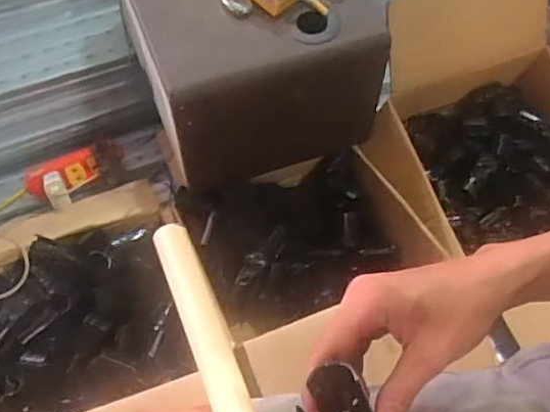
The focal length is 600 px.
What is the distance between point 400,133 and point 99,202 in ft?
1.546

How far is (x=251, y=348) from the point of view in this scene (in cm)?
65.9

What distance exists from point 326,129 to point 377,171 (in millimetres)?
109

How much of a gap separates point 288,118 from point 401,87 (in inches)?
8.84

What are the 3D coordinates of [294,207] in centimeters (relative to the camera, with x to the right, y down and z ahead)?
(2.9, 0.3, 87.3)

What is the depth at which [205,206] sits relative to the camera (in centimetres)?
85.3

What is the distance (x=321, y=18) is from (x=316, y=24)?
0.035 ft

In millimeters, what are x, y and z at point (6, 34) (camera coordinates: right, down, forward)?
(-442, -279, 1023)

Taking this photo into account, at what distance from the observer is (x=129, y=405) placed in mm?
622

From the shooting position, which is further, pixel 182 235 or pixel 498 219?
pixel 498 219

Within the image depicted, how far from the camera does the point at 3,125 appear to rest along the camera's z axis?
40.45 inches

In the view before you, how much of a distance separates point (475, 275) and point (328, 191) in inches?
21.55

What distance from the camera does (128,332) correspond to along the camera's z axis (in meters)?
0.787

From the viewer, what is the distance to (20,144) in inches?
41.90

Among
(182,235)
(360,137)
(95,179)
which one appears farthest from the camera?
(95,179)

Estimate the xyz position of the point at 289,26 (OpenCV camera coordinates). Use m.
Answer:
(0.018, -0.209, 0.731)

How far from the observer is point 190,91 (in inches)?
26.94

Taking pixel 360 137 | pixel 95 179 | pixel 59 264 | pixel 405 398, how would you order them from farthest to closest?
pixel 95 179
pixel 360 137
pixel 59 264
pixel 405 398

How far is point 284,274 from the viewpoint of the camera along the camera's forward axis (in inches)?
32.22

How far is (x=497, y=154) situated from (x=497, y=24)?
19.1 cm

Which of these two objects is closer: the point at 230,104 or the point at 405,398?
the point at 405,398

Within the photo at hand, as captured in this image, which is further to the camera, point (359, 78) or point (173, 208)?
point (173, 208)

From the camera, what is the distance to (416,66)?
902 millimetres
